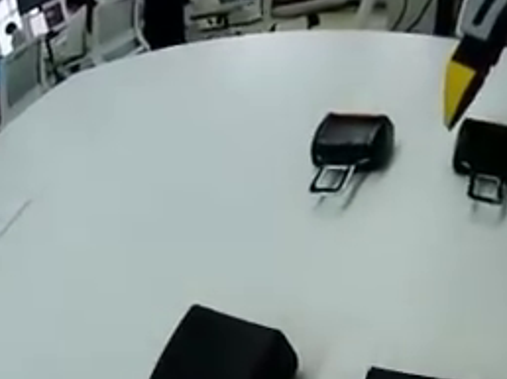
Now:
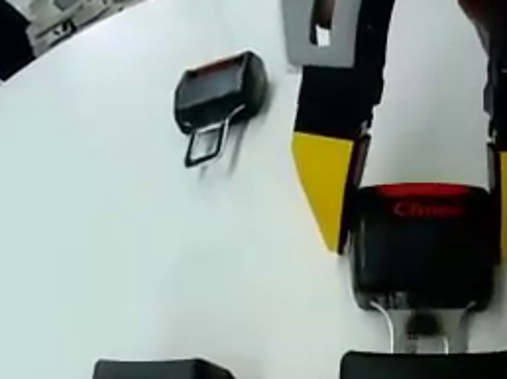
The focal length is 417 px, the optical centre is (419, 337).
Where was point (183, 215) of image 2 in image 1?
[295, 227]
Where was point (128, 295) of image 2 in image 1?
[229, 271]
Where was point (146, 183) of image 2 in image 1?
[270, 191]
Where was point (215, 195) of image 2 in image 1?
[326, 223]
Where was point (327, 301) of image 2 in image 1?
[391, 327]
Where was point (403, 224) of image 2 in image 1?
moved
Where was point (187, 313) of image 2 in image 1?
[275, 302]
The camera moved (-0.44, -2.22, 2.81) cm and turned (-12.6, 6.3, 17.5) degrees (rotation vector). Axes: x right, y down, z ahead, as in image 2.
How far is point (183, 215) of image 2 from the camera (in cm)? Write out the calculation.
Match in image 1: (295, 227)
Lens distortion: too large to triangulate
Estimated depth ≈ 16.4 cm
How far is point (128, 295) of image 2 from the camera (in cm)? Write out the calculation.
Match in image 1: (229, 271)
Lens distortion: too large to triangulate
Estimated depth ≈ 14.9 cm
